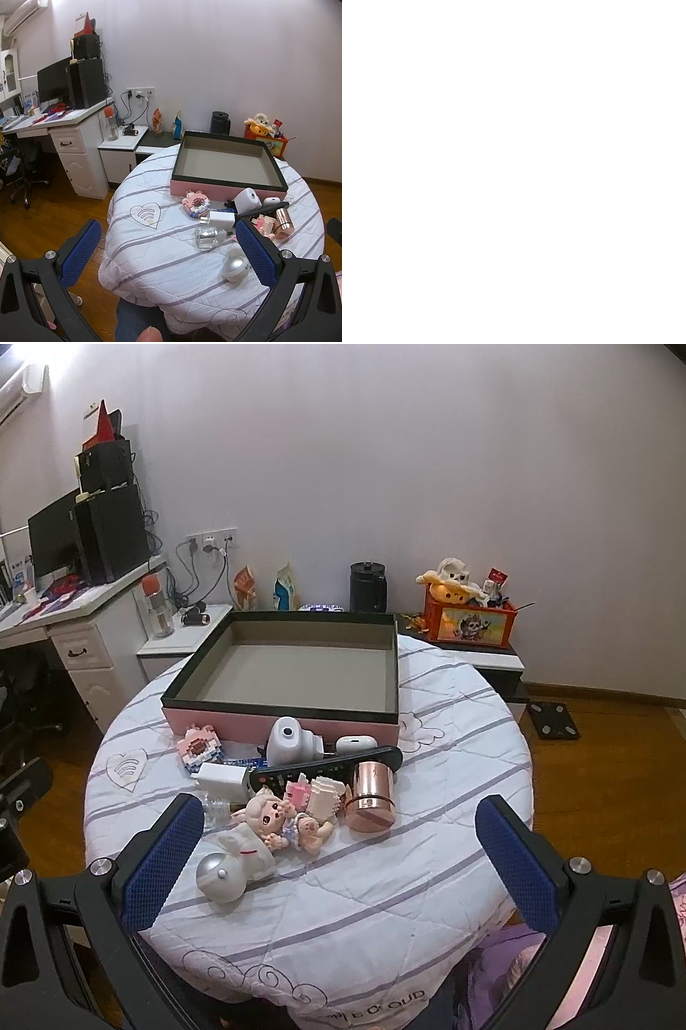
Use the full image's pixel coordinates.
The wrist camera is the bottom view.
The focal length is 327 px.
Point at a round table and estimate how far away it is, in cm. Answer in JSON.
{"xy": [397, 872], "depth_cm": 25.3}
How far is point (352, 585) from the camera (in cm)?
117.2
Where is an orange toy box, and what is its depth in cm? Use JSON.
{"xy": [470, 618], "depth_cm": 107.2}
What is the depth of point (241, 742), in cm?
37.9
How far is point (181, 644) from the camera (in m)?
1.138
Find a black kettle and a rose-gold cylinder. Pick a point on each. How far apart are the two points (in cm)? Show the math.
Black kettle: at (367, 587), depth ~ 113.0 cm
Rose-gold cylinder: at (370, 793), depth ~ 27.8 cm
Gap in the image plane ~ 51.4 cm
Depth gap = 113.0 - 27.8 = 85.2 cm
Distance = sqrt(gap in the image plane**2 + depth gap**2) = sqrt(51.4**2 + 85.2**2) = 99.5 cm
